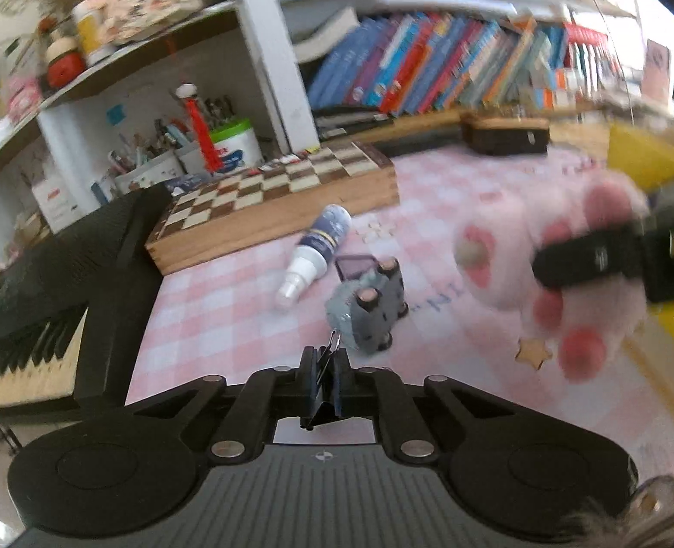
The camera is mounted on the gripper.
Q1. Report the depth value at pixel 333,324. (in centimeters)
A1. Roughly 19.8 cm.

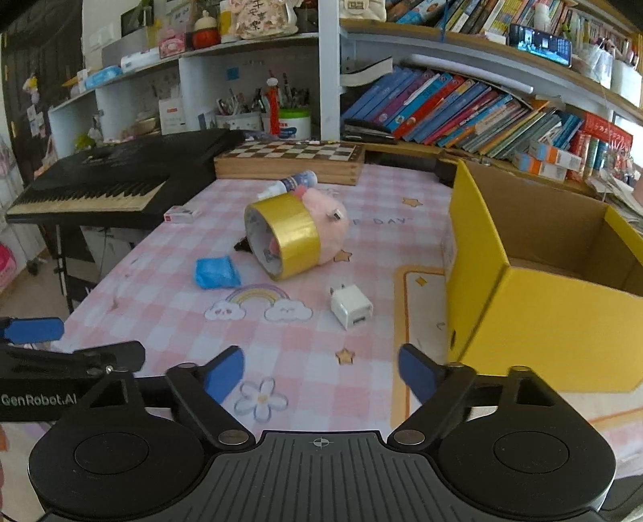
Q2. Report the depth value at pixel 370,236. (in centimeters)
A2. Roughly 38.4 cm.

